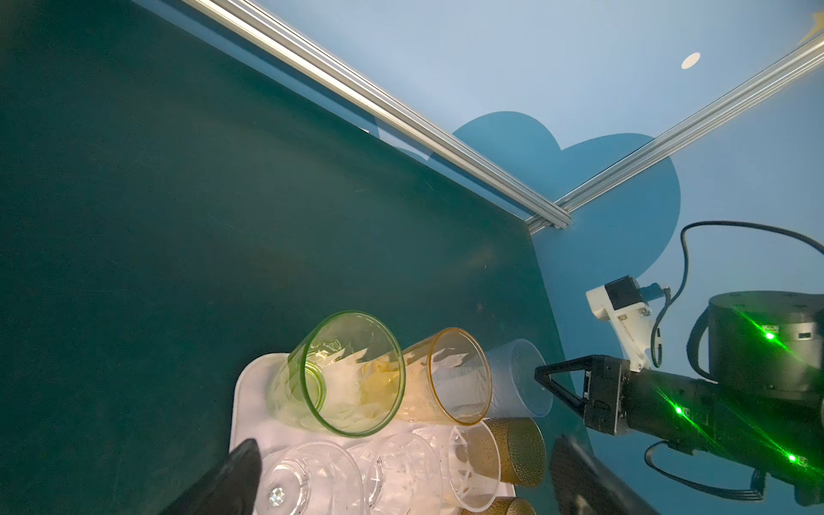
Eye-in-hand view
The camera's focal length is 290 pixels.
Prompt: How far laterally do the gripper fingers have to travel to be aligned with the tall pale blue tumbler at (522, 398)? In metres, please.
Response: 0.140 metres to the right, more or less.

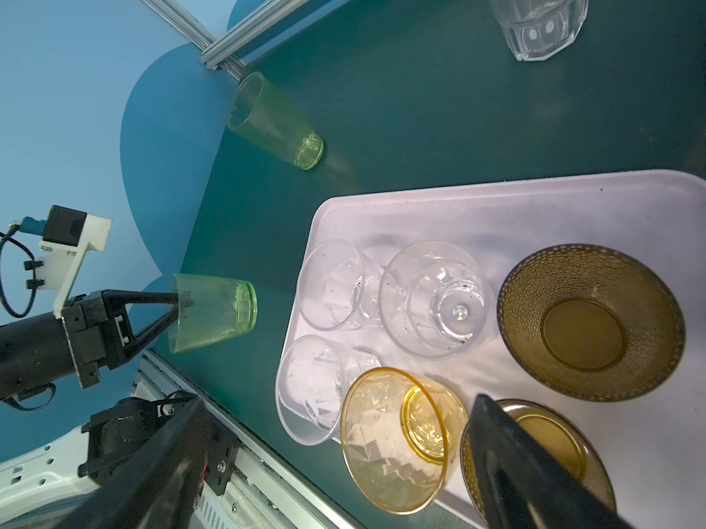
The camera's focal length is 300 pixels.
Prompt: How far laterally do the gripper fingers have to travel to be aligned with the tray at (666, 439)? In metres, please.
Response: 0.216 metres to the right, more or less.

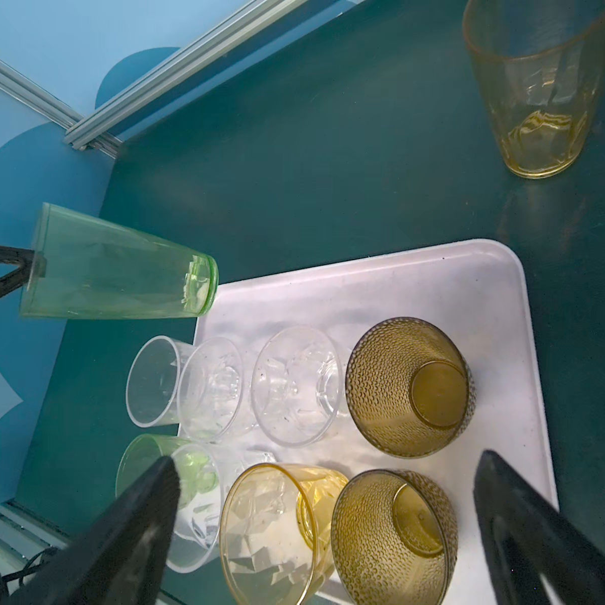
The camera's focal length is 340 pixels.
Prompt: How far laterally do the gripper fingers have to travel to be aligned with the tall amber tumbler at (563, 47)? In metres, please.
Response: 0.133 metres to the right, more or less.

